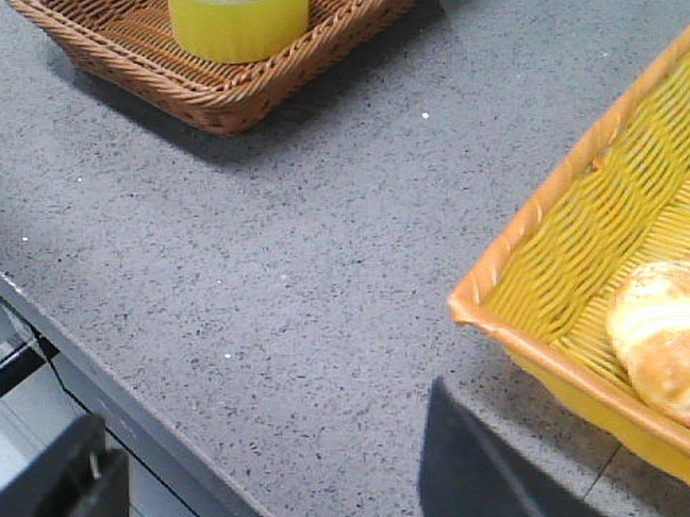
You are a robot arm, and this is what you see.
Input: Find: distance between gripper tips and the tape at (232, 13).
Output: 44.5 cm
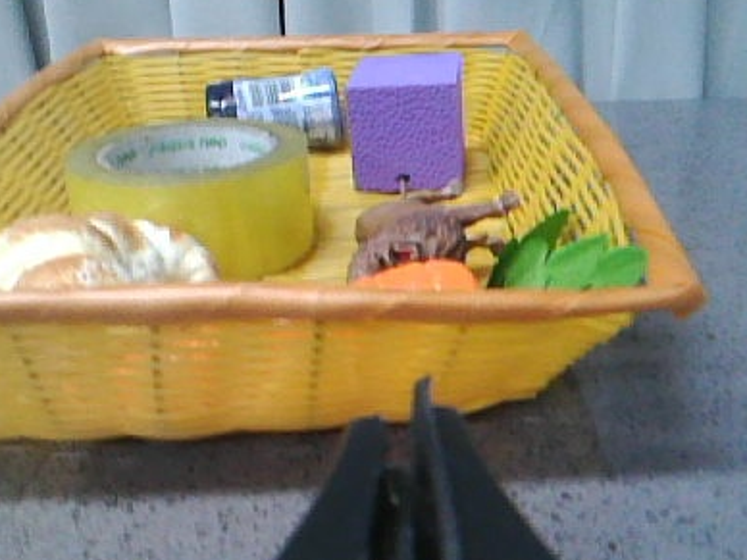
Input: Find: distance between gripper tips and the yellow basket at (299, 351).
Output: 15.7 cm
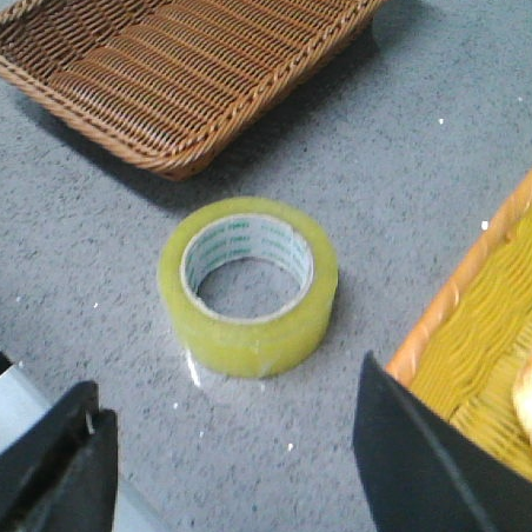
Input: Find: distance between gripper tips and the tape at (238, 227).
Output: 27.2 cm
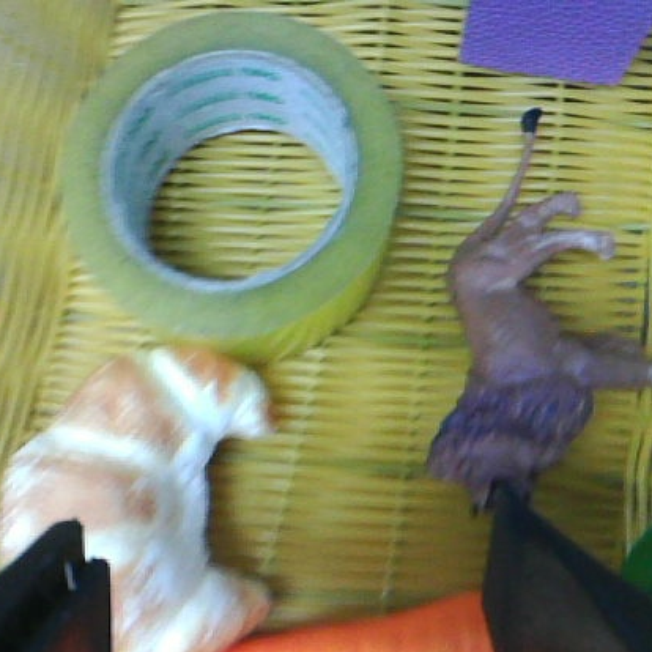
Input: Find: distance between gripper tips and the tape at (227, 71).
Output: 20.0 cm
